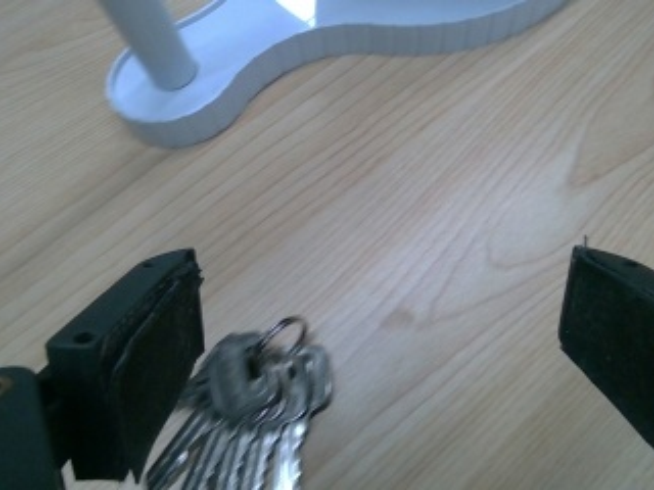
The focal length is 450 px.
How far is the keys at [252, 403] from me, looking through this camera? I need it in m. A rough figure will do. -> 0.13 m
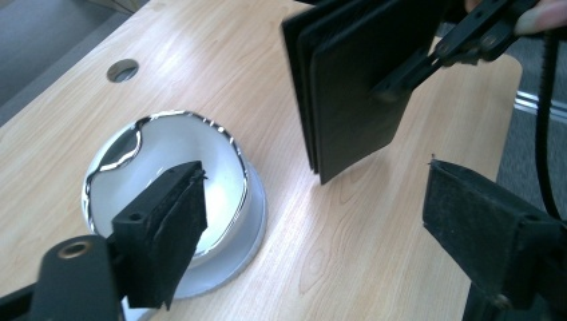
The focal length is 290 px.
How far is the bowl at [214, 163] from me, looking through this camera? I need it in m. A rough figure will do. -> 0.31 m
